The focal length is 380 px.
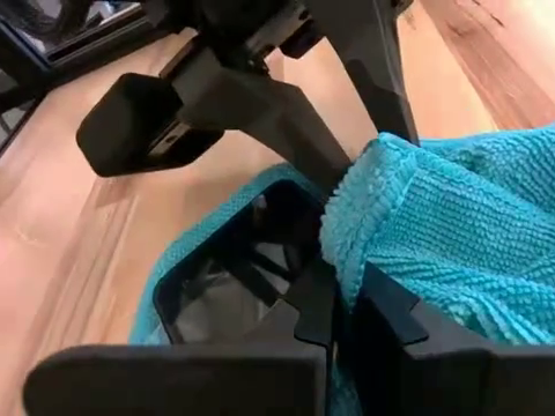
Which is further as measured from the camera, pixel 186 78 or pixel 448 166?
pixel 186 78

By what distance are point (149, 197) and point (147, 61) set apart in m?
0.212

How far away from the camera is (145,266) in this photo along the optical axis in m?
0.183

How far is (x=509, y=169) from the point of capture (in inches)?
4.20

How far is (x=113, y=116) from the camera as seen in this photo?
15.0cm

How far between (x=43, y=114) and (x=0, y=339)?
0.278m

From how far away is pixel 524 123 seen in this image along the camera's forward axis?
137 mm

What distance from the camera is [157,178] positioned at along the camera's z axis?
22.7cm

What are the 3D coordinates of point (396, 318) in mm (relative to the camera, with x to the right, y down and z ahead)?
(21, 20, 65)

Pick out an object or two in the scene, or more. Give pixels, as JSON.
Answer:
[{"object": "dark flat phone", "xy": [236, 288]}]

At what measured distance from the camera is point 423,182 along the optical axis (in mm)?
102

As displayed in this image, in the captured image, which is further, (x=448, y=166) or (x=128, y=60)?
(x=128, y=60)

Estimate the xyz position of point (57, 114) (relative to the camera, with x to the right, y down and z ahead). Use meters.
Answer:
(-0.213, -0.091, 0.384)

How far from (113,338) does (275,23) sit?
0.142 meters

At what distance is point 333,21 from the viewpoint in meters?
0.116

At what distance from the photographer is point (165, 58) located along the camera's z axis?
1.172 feet

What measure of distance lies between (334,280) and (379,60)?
74 mm

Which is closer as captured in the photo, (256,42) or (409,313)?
(409,313)
